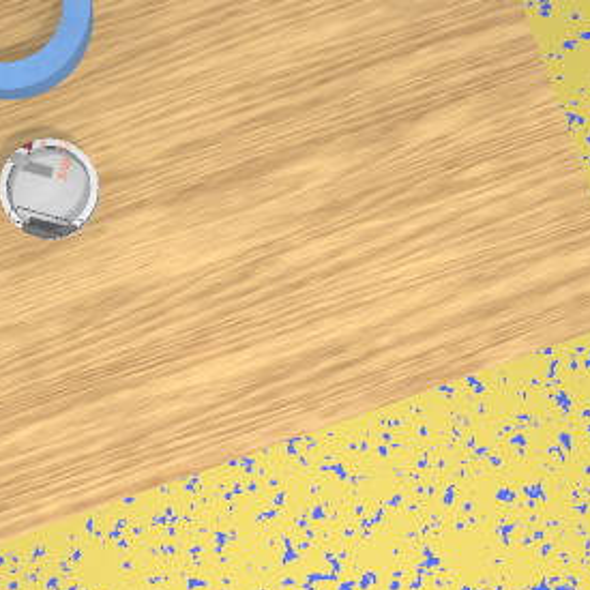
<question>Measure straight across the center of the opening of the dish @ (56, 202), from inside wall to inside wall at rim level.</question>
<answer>54 millimetres</answer>
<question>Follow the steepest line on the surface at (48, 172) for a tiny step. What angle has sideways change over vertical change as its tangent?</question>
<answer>90°</answer>
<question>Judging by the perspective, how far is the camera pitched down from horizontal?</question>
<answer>82°</answer>
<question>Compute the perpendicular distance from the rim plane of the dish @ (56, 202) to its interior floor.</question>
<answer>17 millimetres</answer>
